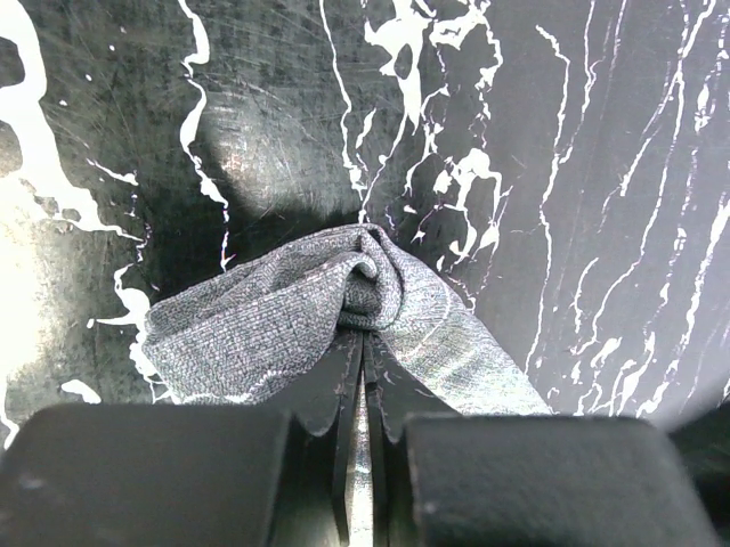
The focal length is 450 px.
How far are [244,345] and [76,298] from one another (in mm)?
48

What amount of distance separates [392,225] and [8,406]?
0.122m

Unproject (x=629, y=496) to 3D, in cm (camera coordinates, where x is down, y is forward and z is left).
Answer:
(1.5, 3.1, -1.8)

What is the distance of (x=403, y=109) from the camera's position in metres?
0.139

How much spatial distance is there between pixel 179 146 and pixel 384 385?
0.080 m

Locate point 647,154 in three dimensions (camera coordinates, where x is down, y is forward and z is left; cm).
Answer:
(-5.7, 20.1, -12.8)

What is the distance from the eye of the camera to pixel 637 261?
0.229 m

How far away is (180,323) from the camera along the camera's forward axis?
113 mm

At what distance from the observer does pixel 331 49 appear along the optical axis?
12.3cm

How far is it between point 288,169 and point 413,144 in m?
0.043

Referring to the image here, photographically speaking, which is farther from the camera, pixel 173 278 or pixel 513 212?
pixel 513 212

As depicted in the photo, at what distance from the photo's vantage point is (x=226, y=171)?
0.122m

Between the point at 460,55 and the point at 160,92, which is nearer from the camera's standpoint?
the point at 160,92

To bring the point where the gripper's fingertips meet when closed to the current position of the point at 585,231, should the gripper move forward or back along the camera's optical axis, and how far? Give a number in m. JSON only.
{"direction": "forward", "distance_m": 0.052}

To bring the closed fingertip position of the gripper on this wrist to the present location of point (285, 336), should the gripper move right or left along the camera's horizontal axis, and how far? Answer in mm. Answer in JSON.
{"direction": "left", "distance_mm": 19}

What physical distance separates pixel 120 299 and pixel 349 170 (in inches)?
2.97

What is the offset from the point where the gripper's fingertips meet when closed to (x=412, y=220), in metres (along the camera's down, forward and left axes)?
(-0.039, 0.006, -0.018)

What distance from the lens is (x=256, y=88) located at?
4.62 inches

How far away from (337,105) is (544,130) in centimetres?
8.6

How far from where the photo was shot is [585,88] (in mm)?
170

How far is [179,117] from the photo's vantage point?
0.367 feet

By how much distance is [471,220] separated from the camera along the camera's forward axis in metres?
0.168

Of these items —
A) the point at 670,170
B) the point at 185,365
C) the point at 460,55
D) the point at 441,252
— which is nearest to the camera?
the point at 185,365

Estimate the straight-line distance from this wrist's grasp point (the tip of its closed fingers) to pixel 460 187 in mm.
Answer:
64

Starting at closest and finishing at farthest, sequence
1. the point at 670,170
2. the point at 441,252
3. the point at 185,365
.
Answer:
1. the point at 185,365
2. the point at 441,252
3. the point at 670,170

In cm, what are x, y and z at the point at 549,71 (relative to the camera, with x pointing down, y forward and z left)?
(-7.5, 16.0, -6.6)
